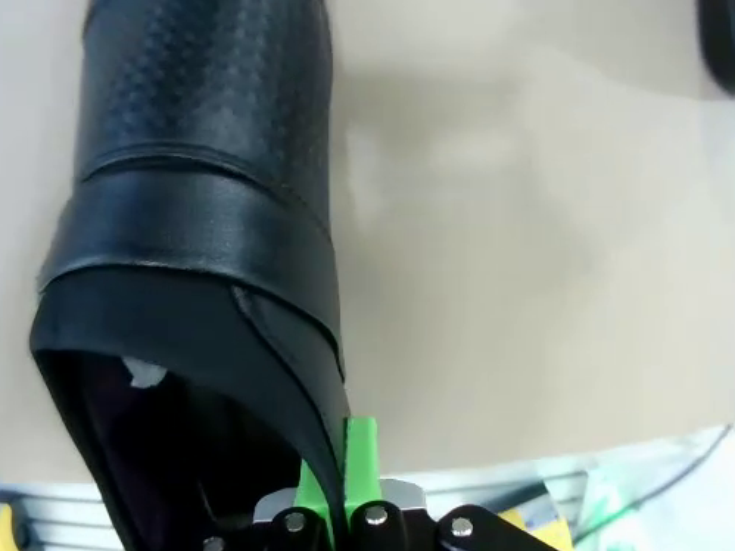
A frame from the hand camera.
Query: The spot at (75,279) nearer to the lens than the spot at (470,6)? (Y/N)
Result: Y.
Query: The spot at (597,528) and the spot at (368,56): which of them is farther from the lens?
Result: The spot at (597,528) lies farther out.
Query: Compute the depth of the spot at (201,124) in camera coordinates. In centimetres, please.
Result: Approximately 11.8 centimetres.
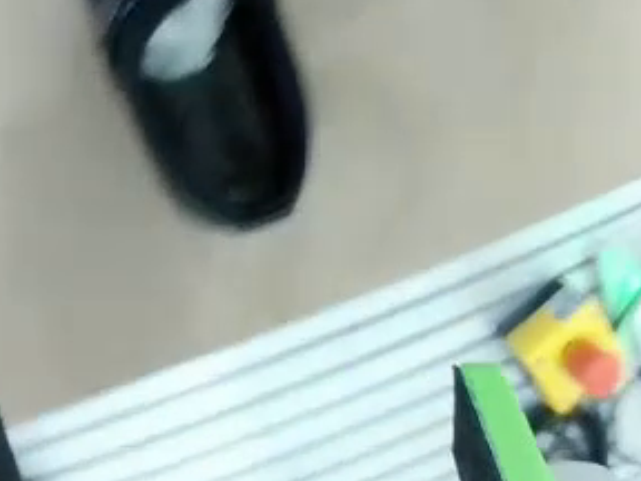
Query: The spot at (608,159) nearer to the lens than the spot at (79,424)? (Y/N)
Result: Y.
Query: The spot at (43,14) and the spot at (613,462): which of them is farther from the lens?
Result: The spot at (613,462) lies farther out.
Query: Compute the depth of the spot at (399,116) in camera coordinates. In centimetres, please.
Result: Approximately 45.4 centimetres.
